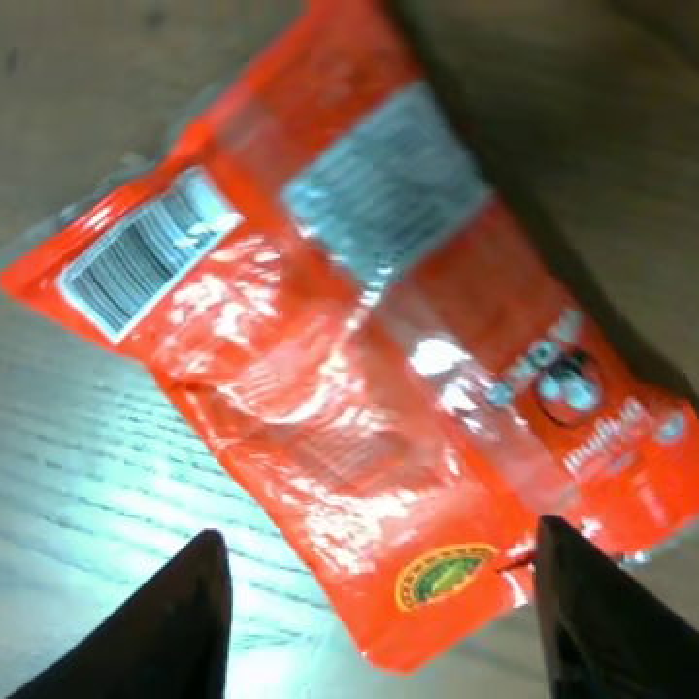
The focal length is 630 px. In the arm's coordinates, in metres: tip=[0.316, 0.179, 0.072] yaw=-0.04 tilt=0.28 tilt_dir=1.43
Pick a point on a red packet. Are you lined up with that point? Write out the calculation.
Red packet: pixel (373, 369)
Where the gripper would land: (360, 454)
Offset right in the picture ≈ 0.002 m
Offset up in the picture ≈ 0.021 m
Picture right, in the arm's axes = (cos(yaw), sin(yaw)) = (cos(-0.04), sin(-0.04)) = (0.999, -0.040)
Picture up, in the arm's axes = (-sin(yaw), cos(yaw)) = (0.040, 0.999)
Move = offset right × picture right + offset up × picture up = 0.002 × (0.999, -0.040) + 0.021 × (0.040, 0.999) = (0.003, 0.021) m
Target = tip + move = (0.316, 0.179) + (0.003, 0.021) = (0.319, 0.200) m
Distance to move = √(0.003² + 0.021²) = 0.021 m
Lined up (within 0.02 m)? 0.021 ≥ 0.02, so no
